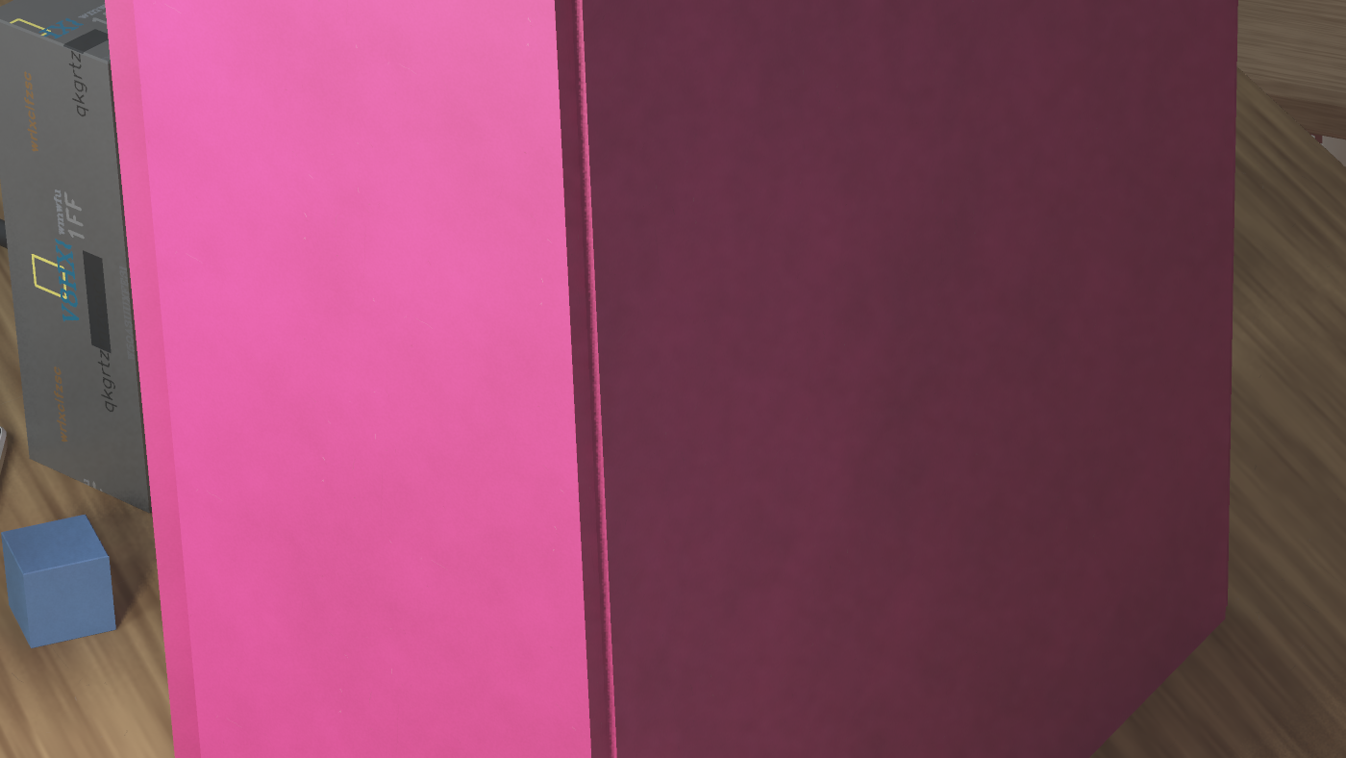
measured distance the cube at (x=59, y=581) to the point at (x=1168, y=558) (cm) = 41
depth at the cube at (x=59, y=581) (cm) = 213
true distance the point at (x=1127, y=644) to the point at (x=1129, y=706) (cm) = 3
